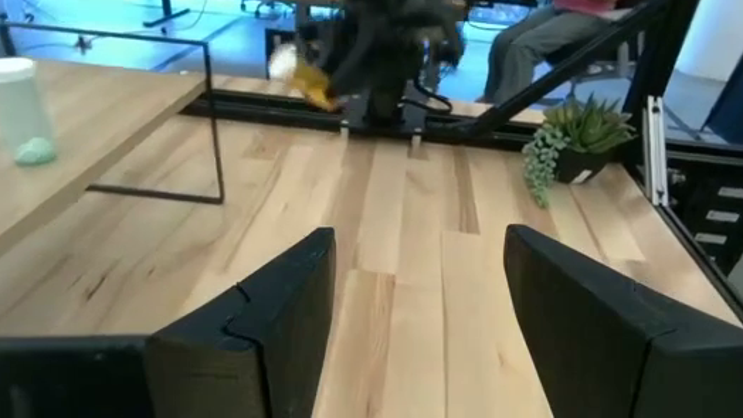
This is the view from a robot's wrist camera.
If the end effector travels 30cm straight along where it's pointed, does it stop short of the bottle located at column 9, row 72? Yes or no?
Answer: no
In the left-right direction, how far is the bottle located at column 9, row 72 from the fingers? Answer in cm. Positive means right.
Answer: -22.5
